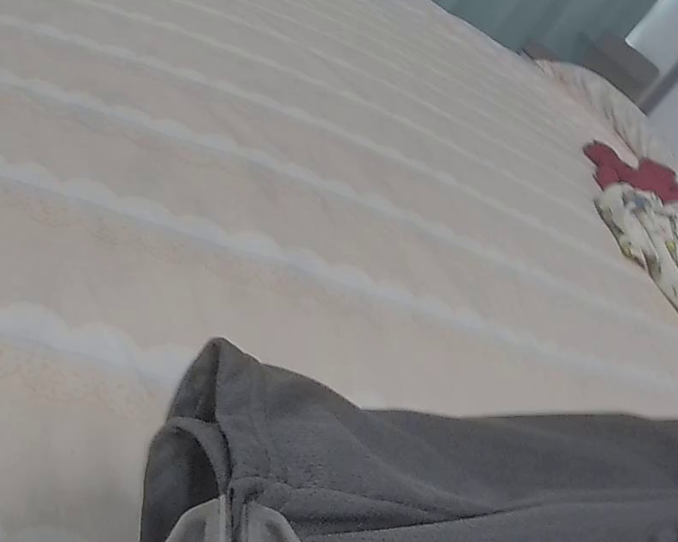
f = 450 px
From the camera's viewpoint, the farther of the spot at pixel (x=625, y=370) and the spot at pixel (x=339, y=212) is the spot at pixel (x=625, y=370).
The distance between the lens and the spot at pixel (x=239, y=3) is 45.7 centimeters.
Judging by eye, the spot at pixel (x=613, y=469) is 24.9 centimeters from the camera.
